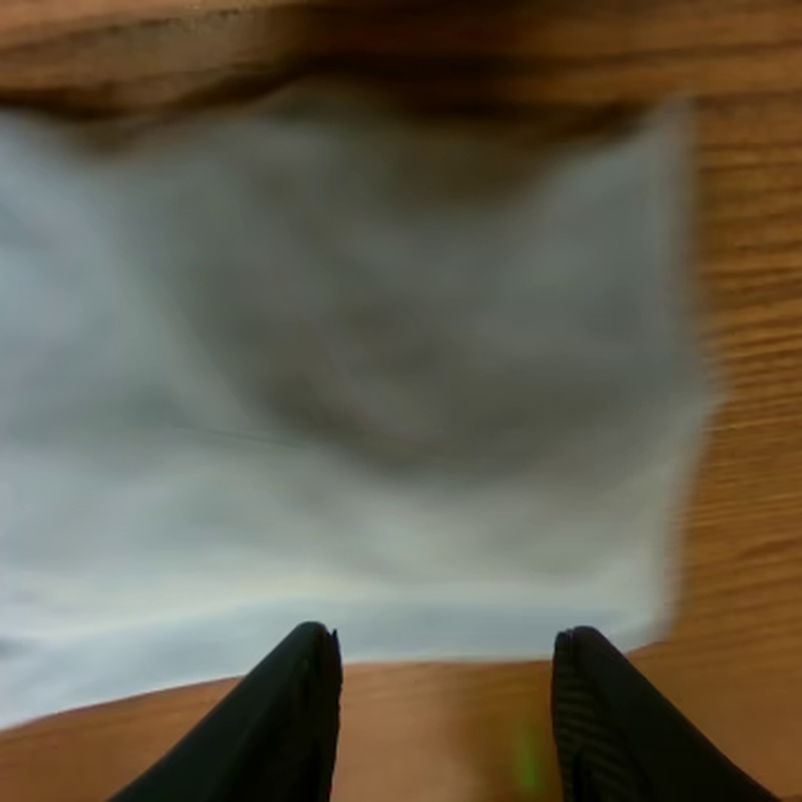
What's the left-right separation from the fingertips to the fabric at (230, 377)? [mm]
49 millimeters left to line up with the fabric at (230, 377).
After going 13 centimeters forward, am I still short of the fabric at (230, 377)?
No
